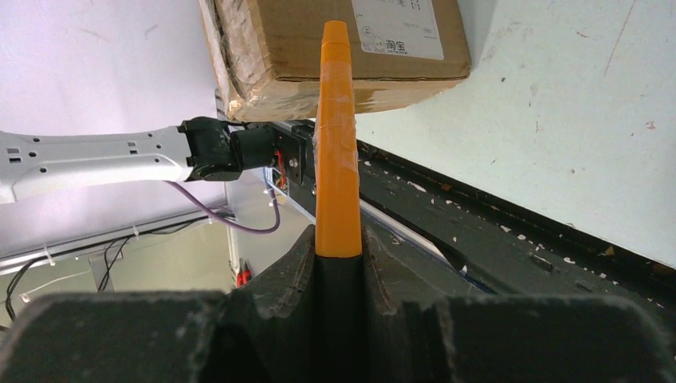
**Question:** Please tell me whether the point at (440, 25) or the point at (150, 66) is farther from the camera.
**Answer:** the point at (150, 66)

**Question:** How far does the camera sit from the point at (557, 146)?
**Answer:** 0.22 m

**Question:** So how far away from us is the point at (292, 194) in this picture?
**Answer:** 0.55 m

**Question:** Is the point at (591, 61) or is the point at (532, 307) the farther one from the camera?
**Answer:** the point at (591, 61)

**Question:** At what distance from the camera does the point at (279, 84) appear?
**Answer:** 0.19 m

